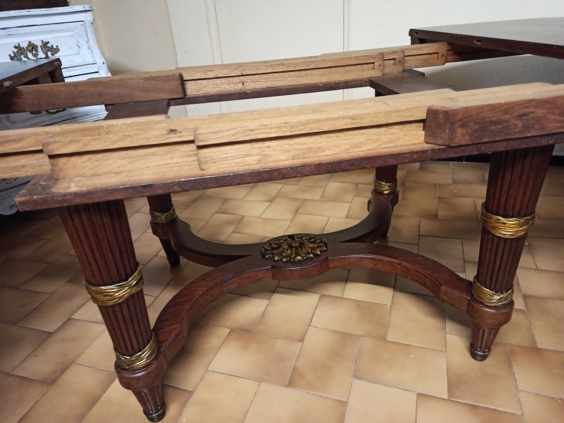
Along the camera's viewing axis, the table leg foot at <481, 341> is 1.54 meters out.
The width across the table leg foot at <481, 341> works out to 0.06 meters.
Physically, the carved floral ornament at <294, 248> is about 0.20 meters in length.
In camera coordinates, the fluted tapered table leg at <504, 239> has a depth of 1.41 meters.
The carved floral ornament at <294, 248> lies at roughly 1.71 meters from the camera.
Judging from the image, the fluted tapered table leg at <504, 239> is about 0.53 meters long.
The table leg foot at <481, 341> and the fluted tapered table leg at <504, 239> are 0.32 meters apart.
